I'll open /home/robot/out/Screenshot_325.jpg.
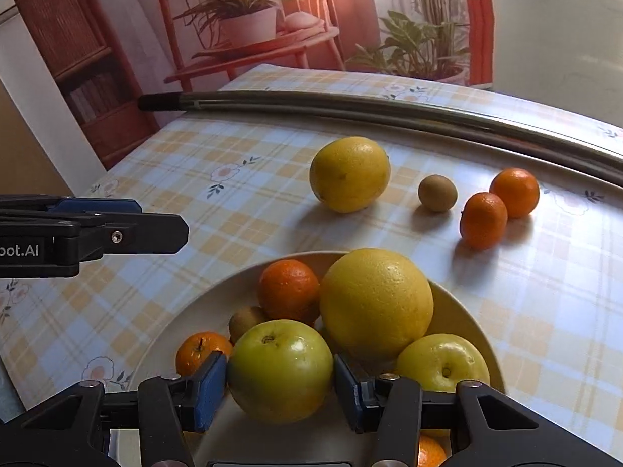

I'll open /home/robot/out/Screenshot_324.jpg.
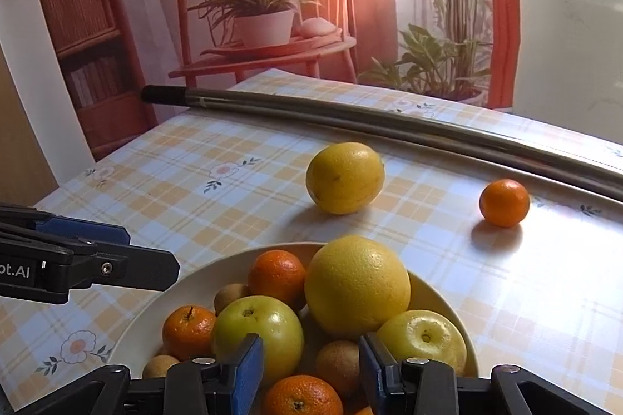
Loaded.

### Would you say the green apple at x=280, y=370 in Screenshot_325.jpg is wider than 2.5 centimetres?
Yes

